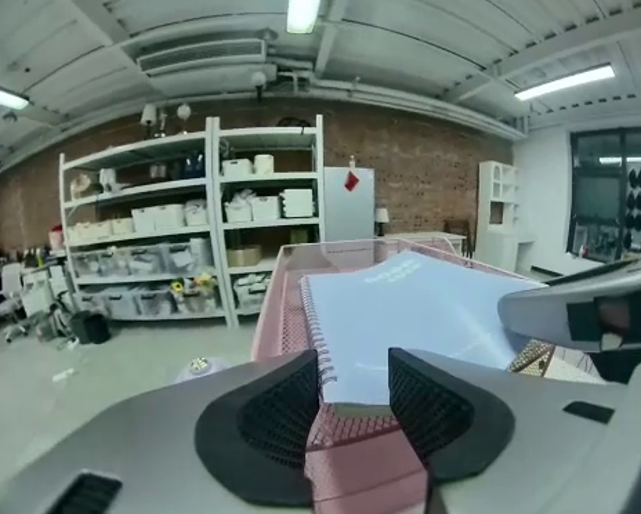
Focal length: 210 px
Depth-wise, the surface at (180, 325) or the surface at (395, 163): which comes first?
surface at (180, 325)

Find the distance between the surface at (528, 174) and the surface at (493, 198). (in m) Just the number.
1.07

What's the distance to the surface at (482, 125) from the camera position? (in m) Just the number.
2.29

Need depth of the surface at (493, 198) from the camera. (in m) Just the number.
2.61

